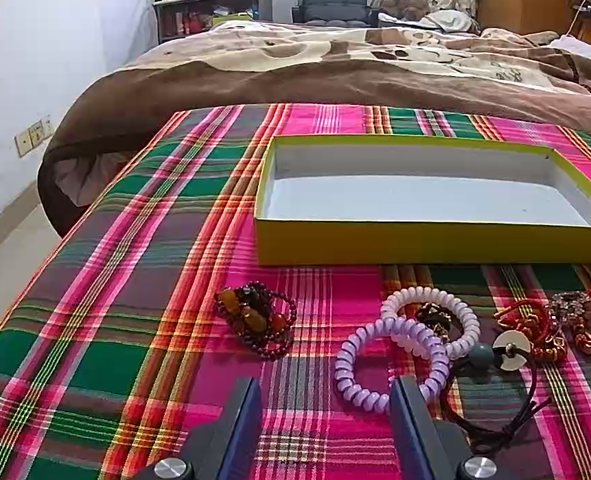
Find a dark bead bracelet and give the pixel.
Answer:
[259,319]

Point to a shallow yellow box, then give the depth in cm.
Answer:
(437,248), 25.6 cm

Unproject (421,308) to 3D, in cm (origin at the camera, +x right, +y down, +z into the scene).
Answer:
(6.9, 3.7, 22.1)

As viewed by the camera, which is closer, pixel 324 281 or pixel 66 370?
pixel 66 370

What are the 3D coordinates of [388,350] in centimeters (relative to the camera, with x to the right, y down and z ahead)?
(4.7, 5.7, 20.7)

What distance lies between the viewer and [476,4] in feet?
8.108

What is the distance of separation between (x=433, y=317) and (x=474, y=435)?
0.071m

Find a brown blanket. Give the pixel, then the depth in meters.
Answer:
(368,72), 0.971 meters

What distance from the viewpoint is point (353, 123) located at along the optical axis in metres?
0.500

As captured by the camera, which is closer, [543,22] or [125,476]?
[125,476]

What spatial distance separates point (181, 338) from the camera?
22.0 centimetres

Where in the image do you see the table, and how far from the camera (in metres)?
[73, 387], 0.187 metres

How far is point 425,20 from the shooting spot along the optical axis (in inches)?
96.02

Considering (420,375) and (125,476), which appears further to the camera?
(420,375)

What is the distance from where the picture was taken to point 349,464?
0.508 feet

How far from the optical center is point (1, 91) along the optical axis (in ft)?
4.140

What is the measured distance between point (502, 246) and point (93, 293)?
0.881ft

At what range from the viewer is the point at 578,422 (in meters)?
0.156

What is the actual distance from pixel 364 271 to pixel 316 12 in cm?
279.0

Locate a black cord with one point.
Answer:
(498, 354)

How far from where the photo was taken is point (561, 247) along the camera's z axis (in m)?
0.252

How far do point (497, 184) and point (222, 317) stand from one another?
0.275 meters
